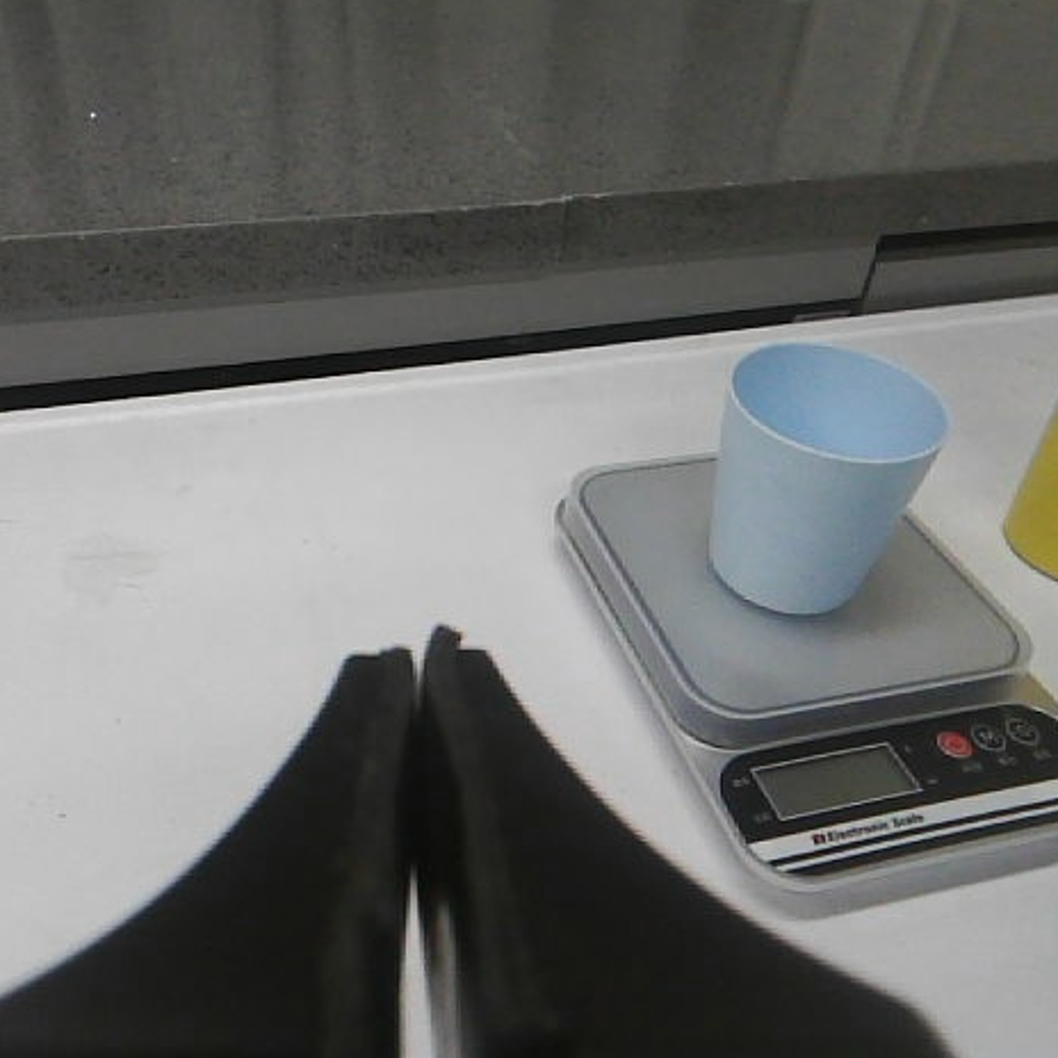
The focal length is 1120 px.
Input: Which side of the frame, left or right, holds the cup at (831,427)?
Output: right
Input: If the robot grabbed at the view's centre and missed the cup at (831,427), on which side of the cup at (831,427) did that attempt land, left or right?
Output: left
